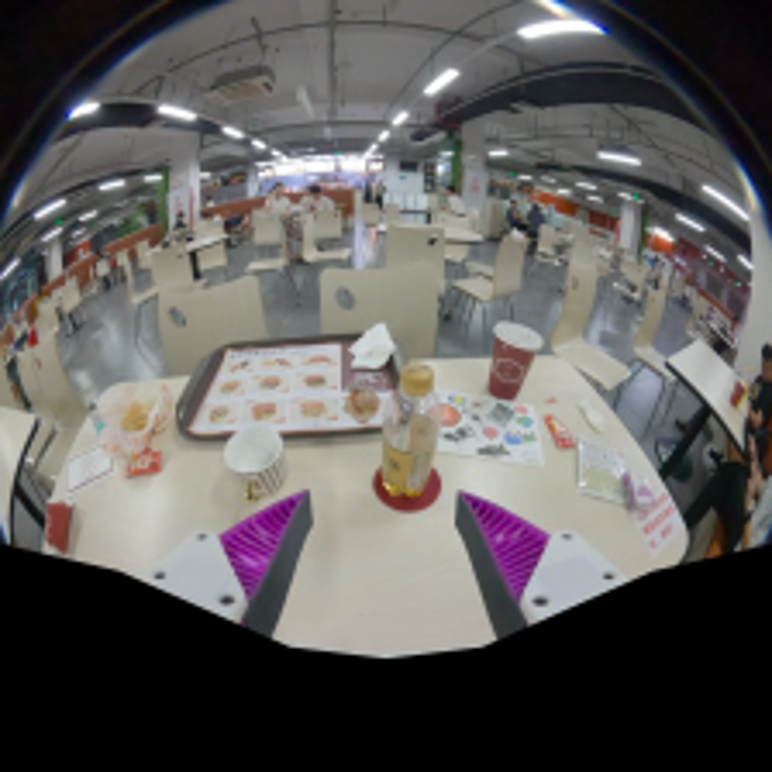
**What's nearer the camera in this picture, the small bottle seen at (411, 415) or the small dark red coaster seen at (432, 487)?**
The small bottle.

**The small bottle seen at (411, 415): how wide? Round it.**
6 cm.

**Could you estimate how far the red paper cup seen at (515, 346) is from the camera? Round it.**
46 cm.

